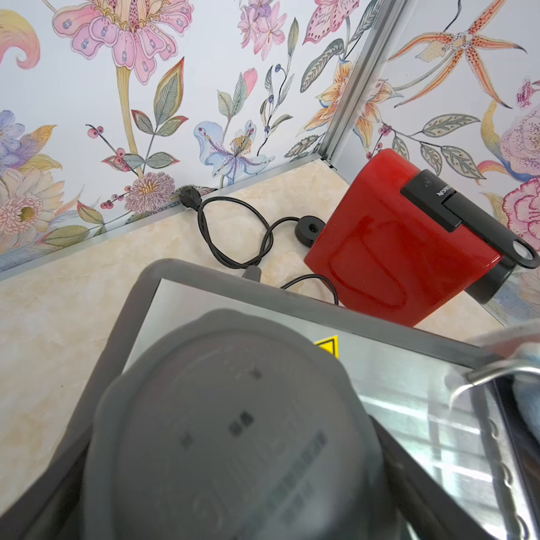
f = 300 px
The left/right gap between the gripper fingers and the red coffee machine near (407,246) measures 21.4cm right.
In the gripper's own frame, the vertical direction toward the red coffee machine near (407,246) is down.
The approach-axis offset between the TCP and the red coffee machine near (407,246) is 28.6cm.
